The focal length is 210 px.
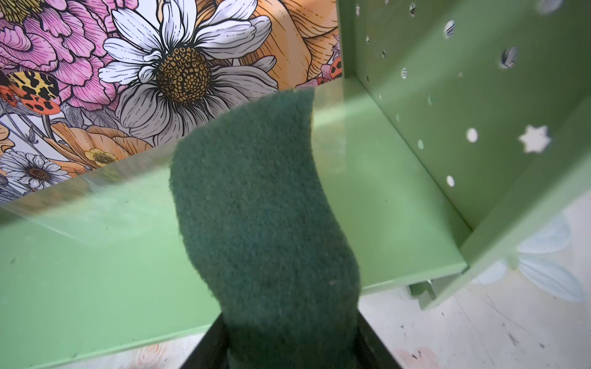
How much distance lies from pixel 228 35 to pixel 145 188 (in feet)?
0.87

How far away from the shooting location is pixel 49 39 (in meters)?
0.31

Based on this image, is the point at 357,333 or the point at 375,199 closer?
the point at 357,333

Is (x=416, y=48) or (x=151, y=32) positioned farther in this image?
(x=151, y=32)

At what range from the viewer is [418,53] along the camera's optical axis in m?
0.11

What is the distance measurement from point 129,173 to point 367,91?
0.26 metres

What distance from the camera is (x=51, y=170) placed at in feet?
1.59

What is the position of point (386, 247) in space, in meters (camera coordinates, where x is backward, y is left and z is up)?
(-0.114, -0.053, -0.027)

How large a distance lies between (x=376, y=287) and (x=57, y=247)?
279 millimetres

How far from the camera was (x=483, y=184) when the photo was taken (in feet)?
0.29

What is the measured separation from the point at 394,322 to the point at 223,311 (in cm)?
18.9

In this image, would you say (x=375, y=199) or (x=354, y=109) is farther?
(x=354, y=109)

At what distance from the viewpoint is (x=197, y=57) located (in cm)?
34.4

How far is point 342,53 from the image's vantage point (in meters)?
0.20

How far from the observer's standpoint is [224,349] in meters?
0.07

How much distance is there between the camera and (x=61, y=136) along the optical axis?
42.2 cm

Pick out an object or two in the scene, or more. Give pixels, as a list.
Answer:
- wavy dark-green-topped sponge (262, 208)

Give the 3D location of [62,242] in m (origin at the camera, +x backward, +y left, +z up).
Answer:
(-0.196, 0.215, -0.042)
